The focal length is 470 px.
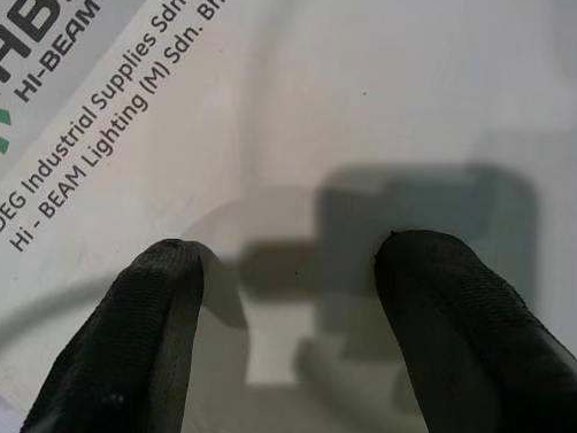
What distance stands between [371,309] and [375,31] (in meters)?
0.062

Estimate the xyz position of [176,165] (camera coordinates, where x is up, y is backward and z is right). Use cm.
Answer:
(1.2, -10.4, -2.5)

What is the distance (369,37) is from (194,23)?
0.128 feet

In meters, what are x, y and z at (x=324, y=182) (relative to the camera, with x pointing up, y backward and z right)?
(0.008, -0.108, 0.008)

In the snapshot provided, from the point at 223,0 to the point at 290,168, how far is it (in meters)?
0.040

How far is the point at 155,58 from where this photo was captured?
0.102 meters

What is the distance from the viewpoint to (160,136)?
101mm

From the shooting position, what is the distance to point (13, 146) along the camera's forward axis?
10.0 centimetres

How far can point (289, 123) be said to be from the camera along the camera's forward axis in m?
0.104

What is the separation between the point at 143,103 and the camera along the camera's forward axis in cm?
10.2

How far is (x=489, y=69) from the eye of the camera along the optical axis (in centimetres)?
10.6

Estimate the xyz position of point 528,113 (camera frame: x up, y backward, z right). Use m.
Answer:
(0.023, -0.106, 0.054)

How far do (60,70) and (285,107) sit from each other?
51 millimetres

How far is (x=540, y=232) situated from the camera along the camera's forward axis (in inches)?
4.17

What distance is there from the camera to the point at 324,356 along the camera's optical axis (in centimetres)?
10.7

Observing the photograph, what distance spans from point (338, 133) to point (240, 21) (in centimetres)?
3.3

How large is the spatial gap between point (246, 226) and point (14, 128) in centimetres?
5.7

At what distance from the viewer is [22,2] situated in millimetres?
99
